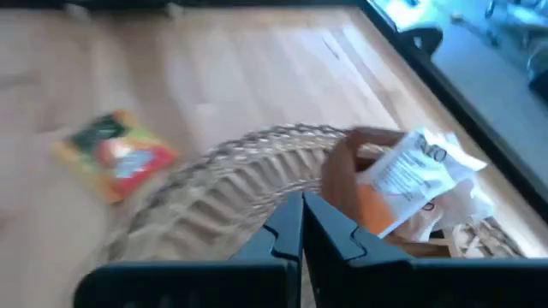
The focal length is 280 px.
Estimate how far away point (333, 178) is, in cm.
22.2
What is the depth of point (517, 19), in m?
2.51
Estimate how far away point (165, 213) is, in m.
0.21
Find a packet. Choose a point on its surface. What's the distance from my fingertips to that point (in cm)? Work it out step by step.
Where the fingertips would meet: pixel (306, 202), depth ~ 10.9 cm
Packet: pixel (425, 166), depth ~ 19.3 cm
Forward = object depth - fingertip depth = 19.3 - 10.9 = 8.4 cm
Right of the fingertips ~ 9.1 cm
Down from the fingertips ~ -1.0 cm
Distance = sqrt(forward**2 + right**2 + down**2) = sqrt(8.4**2 + 9.1**2 + (-1.0)**2) = 12.4 cm
